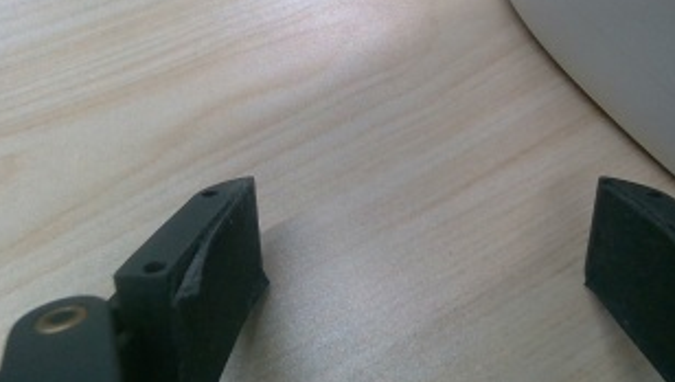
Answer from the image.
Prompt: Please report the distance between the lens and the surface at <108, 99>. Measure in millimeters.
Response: Close to 140 millimeters.

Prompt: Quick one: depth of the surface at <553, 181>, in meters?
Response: Estimated at 0.122 meters.

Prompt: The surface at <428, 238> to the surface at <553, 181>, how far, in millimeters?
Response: roughly 38 millimeters

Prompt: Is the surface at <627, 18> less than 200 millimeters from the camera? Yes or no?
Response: yes

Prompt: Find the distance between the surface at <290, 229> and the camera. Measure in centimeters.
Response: Its depth is about 12.0 centimeters.

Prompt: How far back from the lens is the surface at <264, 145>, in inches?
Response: It's roughly 5.2 inches from the lens.

